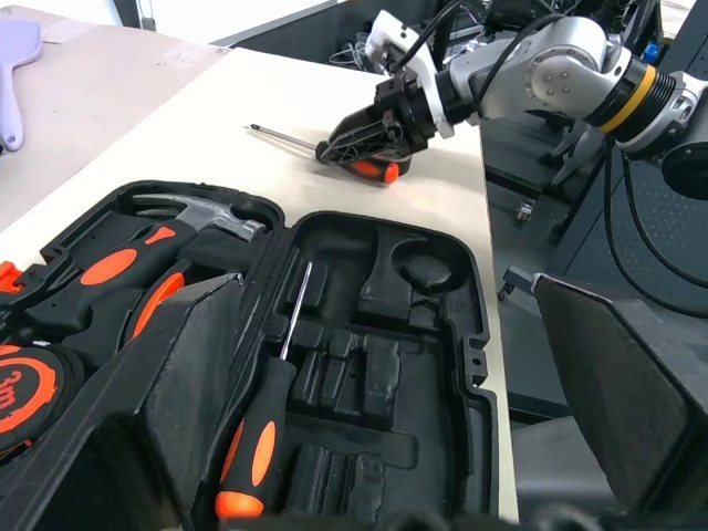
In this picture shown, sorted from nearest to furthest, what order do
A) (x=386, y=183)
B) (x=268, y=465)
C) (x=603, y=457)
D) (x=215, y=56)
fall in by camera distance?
1. (x=603, y=457)
2. (x=268, y=465)
3. (x=386, y=183)
4. (x=215, y=56)

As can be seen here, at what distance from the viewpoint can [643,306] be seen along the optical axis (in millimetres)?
76

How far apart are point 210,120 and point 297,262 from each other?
0.948 feet

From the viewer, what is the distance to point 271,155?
0.464 meters

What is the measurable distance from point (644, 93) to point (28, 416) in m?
0.428

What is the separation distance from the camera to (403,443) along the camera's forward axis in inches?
9.33

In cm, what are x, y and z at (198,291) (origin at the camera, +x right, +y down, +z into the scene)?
(-3.0, 0.5, 8.3)

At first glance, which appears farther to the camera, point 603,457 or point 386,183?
point 386,183

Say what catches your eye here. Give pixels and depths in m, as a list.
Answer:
- orange-handled long screwdriver (320, 146): 0.448 m

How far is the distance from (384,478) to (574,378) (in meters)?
0.154

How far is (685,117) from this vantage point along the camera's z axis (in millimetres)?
315

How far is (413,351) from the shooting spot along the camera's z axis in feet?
0.926

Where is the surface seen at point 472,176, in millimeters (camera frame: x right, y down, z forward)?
(128, -97, 468)

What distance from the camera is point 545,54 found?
0.313 m

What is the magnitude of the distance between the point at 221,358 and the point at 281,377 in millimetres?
164

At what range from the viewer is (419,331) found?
0.292m

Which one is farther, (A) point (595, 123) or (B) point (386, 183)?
(B) point (386, 183)

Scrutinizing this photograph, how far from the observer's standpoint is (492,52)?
35.4 centimetres
